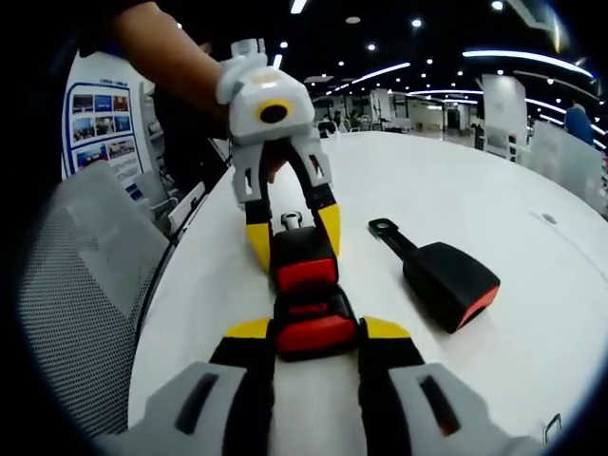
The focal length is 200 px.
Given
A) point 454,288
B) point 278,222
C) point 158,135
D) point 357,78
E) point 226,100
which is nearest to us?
point 454,288

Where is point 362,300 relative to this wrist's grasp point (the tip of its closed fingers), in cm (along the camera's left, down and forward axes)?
(-3.4, -1.2, 1.4)

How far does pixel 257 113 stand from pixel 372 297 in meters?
0.167

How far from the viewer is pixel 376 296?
140 mm

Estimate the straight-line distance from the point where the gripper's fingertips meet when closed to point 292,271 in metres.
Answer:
0.041

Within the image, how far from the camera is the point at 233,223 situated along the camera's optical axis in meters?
0.285

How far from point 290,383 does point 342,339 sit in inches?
1.64

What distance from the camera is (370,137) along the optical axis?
1.020 meters

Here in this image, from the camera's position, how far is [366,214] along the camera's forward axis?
0.828 feet

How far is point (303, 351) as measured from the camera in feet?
0.319

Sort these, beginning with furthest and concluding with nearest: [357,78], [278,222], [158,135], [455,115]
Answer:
[357,78] → [455,115] → [158,135] → [278,222]

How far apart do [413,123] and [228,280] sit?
650.6 cm

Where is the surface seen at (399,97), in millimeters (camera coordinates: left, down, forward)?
(-2692, -4163, 4659)

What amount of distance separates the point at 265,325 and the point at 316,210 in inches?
4.35

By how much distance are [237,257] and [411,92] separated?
22.620ft

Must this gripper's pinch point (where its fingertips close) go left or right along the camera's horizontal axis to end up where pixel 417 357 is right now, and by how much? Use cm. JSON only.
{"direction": "right", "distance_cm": 3.8}

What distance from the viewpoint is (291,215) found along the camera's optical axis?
0.260 meters

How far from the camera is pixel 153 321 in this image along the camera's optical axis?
13.3 cm

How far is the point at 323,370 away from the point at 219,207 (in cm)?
34.5

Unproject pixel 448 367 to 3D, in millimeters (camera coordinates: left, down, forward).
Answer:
(-82, 80, 78)

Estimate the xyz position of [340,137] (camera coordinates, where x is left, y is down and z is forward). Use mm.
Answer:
(-183, -602, 1144)

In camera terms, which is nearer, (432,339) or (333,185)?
(432,339)

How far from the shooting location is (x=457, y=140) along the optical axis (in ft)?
12.738

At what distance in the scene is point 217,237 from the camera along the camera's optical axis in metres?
0.256

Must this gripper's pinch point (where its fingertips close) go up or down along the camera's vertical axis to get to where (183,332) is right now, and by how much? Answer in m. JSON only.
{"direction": "down", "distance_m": 0.019}

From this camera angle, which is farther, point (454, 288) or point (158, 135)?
point (158, 135)
